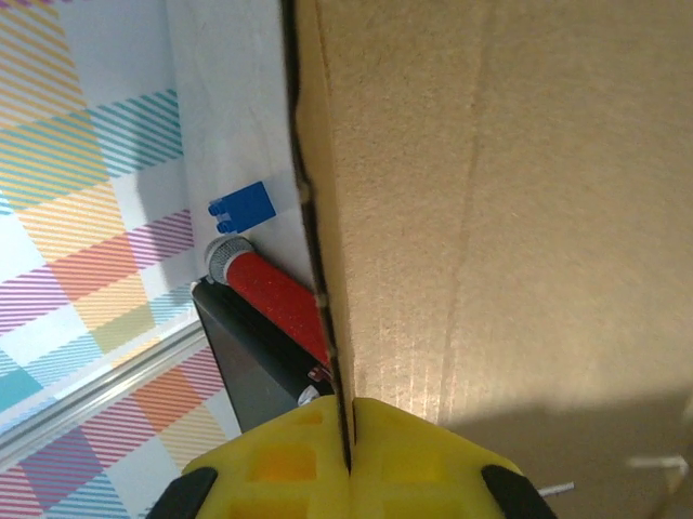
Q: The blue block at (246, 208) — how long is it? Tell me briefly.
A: Best guess, 46 millimetres.
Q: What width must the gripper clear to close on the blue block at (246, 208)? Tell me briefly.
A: Close to 30 millimetres.
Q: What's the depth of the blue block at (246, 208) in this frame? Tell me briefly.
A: About 347 millimetres.
